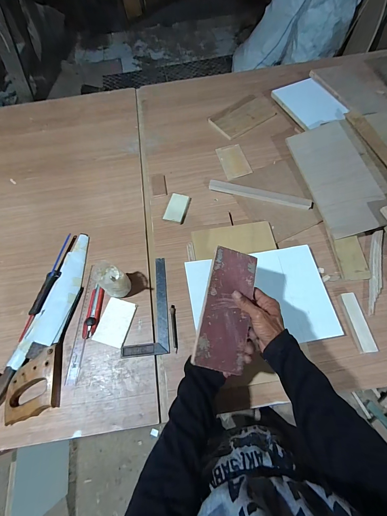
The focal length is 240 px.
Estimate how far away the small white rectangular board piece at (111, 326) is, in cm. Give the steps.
Endpoints: (123, 300), (106, 345)
True size ≈ 12.1 cm
Size in pixels = √((123 − 106)² + (345 − 300)²) = 48 px
Depth = focal length × true size ÷ size in pixels = 240 × 12.1 ÷ 48 = 60.5 cm
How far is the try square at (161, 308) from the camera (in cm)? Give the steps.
Endpoints: (156, 258), (160, 355)
True size ≈ 24.8 cm
Size in pixels = √((160 − 156)² + (355 − 258)²) = 97 px
Depth = focal length × true size ÷ size in pixels = 240 × 24.8 ÷ 97 = 61.4 cm
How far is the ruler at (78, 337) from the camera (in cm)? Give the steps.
Endpoints: (94, 266), (68, 388)
True size ≈ 31.5 cm
Size in pixels = √((94 − 68)² + (388 − 266)²) = 125 px
Depth = focal length × true size ÷ size in pixels = 240 × 31.5 ÷ 125 = 60.5 cm
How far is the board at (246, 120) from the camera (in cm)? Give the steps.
Endpoints: (217, 131), (272, 101)
True size ≈ 23.3 cm
Size in pixels = √((272 − 217)² + (131 − 101)²) = 63 px
Depth = focal length × true size ÷ size in pixels = 240 × 23.3 ÷ 63 = 88.8 cm
